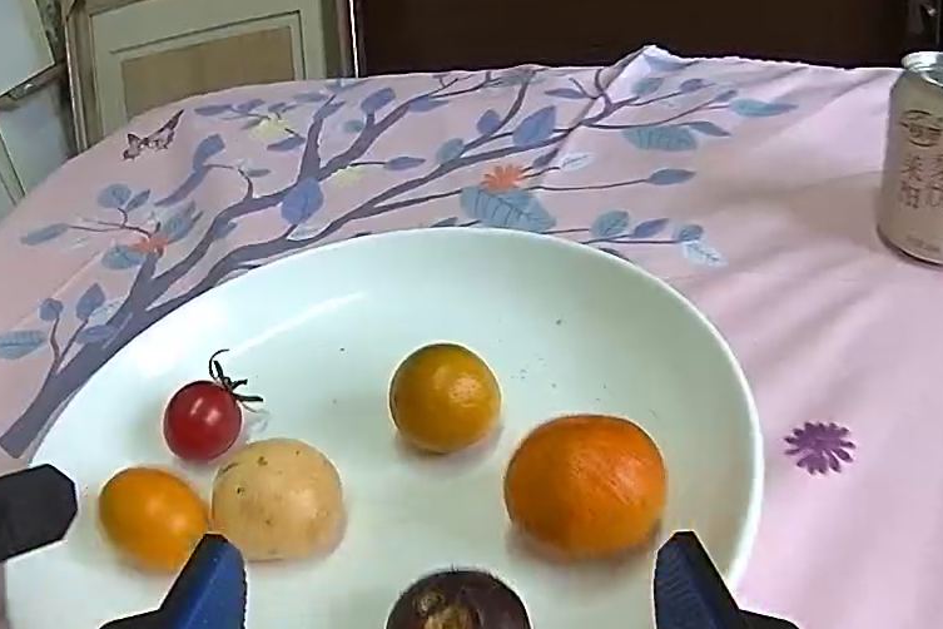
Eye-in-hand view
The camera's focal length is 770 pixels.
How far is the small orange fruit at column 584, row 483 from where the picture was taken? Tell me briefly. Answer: Measured from the camera, the small orange fruit at column 584, row 483 is 8 inches away.
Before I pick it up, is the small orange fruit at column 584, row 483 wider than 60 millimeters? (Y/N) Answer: N.
